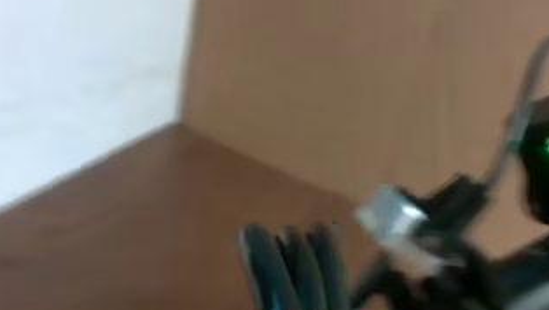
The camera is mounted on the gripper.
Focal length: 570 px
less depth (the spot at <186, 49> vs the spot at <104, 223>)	the spot at <104, 223>
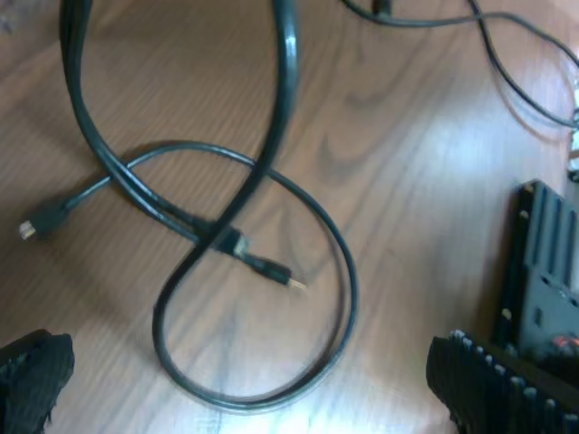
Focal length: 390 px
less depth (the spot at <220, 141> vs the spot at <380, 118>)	the spot at <220, 141>
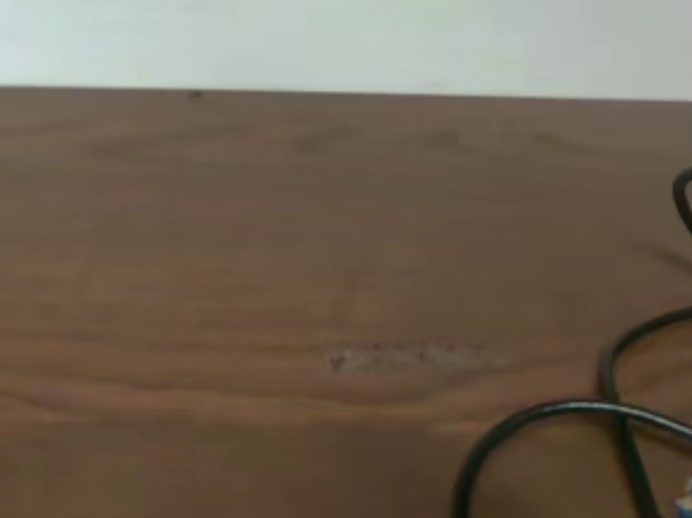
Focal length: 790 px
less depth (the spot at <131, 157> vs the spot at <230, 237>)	the spot at <230, 237>
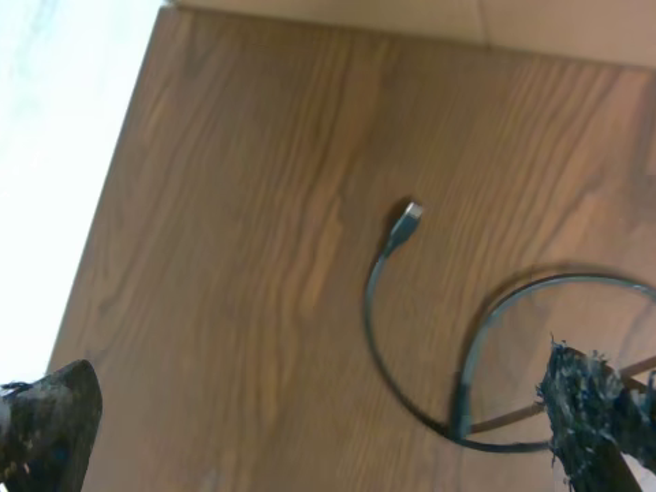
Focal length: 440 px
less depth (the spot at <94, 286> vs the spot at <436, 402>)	the spot at <436, 402>
